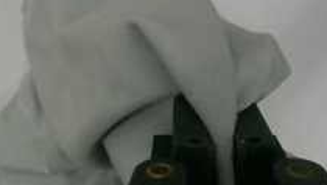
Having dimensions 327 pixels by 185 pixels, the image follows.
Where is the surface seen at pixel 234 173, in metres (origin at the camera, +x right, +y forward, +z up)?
(0.018, 0.087, -0.021)

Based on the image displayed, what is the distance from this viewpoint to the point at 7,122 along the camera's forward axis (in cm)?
23.9

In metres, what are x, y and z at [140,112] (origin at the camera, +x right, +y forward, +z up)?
(-0.008, 0.130, -0.008)

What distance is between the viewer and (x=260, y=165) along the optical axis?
80 mm

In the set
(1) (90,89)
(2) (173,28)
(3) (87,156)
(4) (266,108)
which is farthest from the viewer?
(4) (266,108)

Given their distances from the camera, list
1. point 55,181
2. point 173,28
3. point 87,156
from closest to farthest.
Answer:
point 173,28 → point 87,156 → point 55,181

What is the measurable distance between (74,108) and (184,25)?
0.075 metres

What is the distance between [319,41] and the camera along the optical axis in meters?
0.277

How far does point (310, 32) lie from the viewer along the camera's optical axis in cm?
27.7

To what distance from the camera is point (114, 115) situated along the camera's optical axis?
127 mm

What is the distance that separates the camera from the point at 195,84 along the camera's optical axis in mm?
94

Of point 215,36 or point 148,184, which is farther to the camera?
point 215,36

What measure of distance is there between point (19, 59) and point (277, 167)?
0.780 feet

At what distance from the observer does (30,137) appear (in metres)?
0.229

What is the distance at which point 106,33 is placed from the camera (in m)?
0.124

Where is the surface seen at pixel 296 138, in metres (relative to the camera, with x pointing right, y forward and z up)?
(0.110, 0.273, -0.038)

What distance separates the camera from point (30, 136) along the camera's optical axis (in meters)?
0.229

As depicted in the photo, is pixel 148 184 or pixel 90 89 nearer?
pixel 148 184

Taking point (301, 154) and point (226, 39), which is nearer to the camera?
point (226, 39)

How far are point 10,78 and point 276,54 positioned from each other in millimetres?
216

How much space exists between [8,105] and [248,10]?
19.9cm

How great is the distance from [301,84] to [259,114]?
0.642 feet
